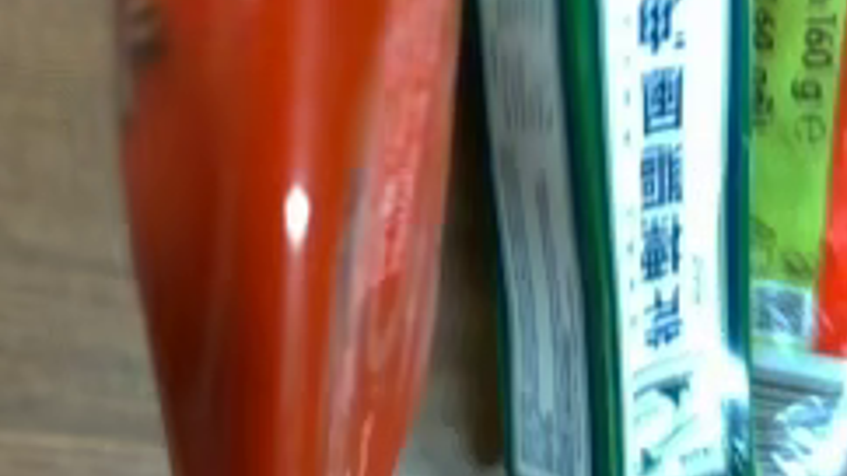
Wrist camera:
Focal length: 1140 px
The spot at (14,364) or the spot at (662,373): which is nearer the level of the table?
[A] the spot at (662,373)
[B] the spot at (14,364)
B
